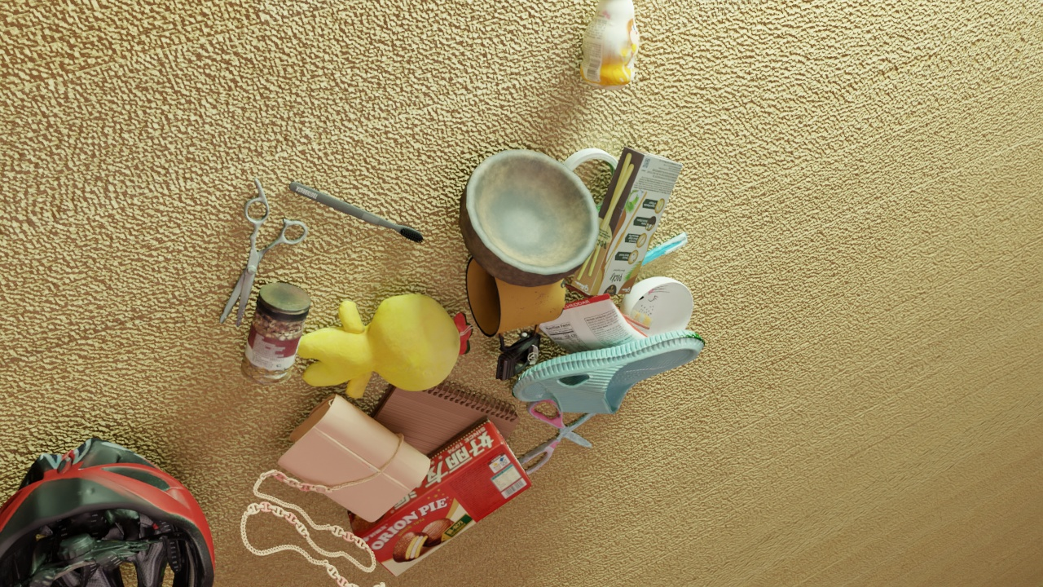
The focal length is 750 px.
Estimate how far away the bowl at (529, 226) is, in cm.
85.9
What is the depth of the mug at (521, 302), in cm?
92.6
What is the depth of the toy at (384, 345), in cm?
89.5
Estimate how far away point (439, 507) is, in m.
1.013
